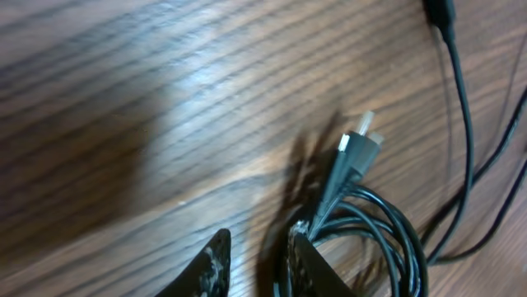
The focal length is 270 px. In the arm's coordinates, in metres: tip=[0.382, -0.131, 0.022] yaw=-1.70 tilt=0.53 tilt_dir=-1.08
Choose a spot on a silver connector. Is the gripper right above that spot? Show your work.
Silver connector: pixel (366, 119)
Going straight down, the gripper lands at: (233, 212)
Offset right in the image: about 0.078 m
Offset up in the image: about 0.042 m
Image right, in the arm's axes = (cos(yaw), sin(yaw)) = (cos(-1.70), sin(-1.70)) = (-0.129, -0.992)
Image up, in the arm's axes = (-sin(yaw), cos(yaw)) = (0.992, -0.129)
Move = offset right * image right + offset up * image up = 0.078 * (-0.129, -0.992) + 0.042 * (0.992, -0.129) = (0.032, -0.083) m
Goal = tip + move = (0.382, -0.131) + (0.032, -0.083) = (0.414, -0.214) m
Distance to move = sqrt(0.032^2 + (-0.083)^2) = 0.089 m
Lined up (within 0.02 m)? 0.089 >= 0.02, so no
